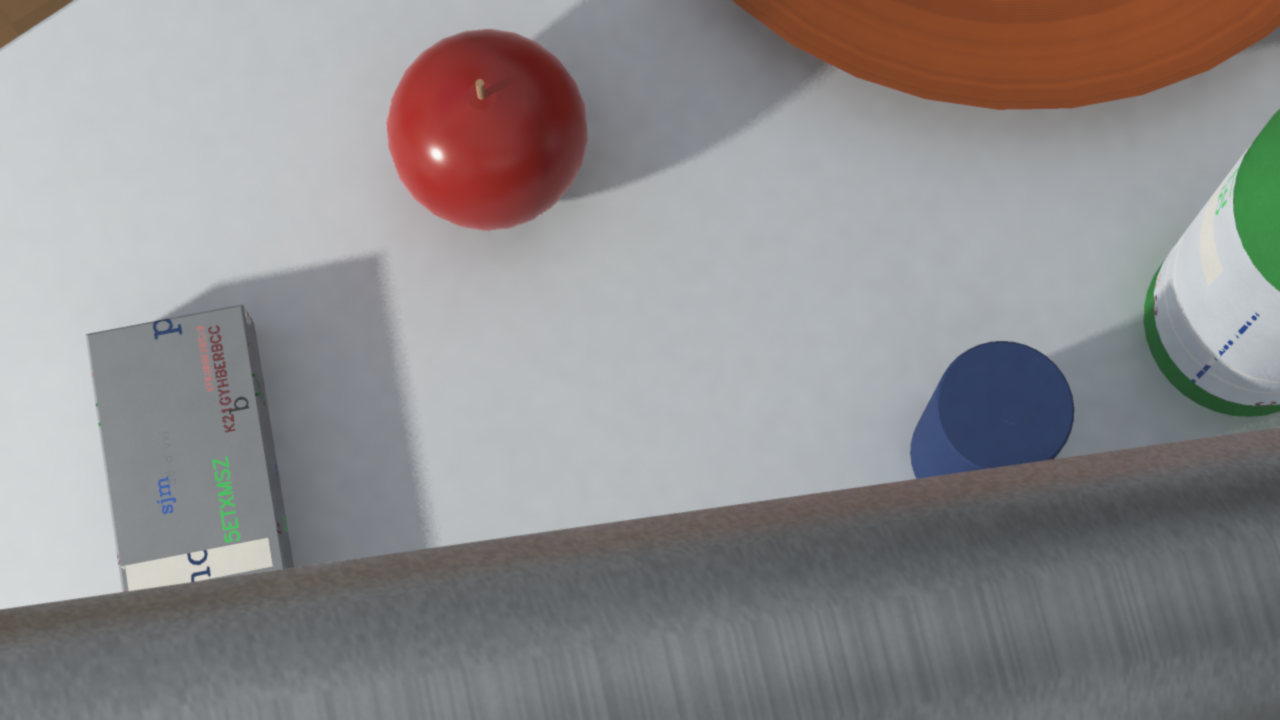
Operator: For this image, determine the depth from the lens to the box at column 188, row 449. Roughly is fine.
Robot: Approximately 691 mm.
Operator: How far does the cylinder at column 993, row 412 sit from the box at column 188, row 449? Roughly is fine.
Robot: Approximately 243 mm.
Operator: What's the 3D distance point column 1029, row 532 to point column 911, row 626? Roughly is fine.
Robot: Approximately 31 mm.
